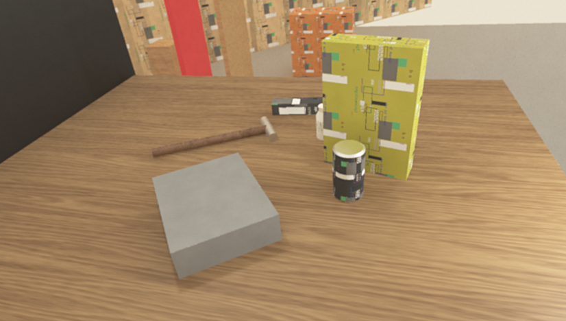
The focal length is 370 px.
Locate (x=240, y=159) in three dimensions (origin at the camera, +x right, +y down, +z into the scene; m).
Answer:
(-0.098, -0.002, 0.837)

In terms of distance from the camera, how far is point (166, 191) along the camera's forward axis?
76.0 cm

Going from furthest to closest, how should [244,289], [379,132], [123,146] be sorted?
1. [123,146]
2. [379,132]
3. [244,289]

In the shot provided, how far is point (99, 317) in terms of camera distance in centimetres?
60.1

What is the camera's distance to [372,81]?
744mm

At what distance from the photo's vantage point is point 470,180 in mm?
813

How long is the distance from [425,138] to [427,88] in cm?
33.3

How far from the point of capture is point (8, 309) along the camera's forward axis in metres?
0.628

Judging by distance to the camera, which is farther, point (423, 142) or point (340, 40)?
point (423, 142)

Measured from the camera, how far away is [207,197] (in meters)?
0.732

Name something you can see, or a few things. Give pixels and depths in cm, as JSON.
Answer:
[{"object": "can", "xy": [348, 170], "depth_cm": 73.4}, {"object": "box", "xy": [296, 105], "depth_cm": 112.9}, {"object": "hammer", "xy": [218, 138], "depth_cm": 102.0}]

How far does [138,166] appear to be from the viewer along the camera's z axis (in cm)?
97.2

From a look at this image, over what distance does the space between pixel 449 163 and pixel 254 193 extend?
479 mm

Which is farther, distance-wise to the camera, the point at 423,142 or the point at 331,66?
the point at 423,142

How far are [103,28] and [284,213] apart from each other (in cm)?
110.6

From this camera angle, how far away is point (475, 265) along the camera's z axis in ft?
2.047

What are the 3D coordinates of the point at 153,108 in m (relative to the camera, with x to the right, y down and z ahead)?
(-0.451, -0.180, 1.273)

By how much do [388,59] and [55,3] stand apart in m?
1.093
